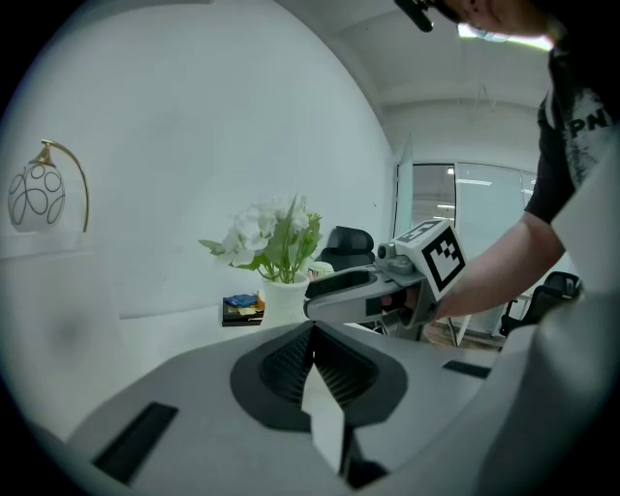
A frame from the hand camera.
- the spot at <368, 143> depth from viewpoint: 114.4 cm
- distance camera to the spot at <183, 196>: 30.9 cm
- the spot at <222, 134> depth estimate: 34.2 cm
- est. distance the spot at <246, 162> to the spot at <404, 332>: 58.5 cm
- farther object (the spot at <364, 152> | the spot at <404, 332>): the spot at <364, 152>
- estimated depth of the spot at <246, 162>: 42.5 cm
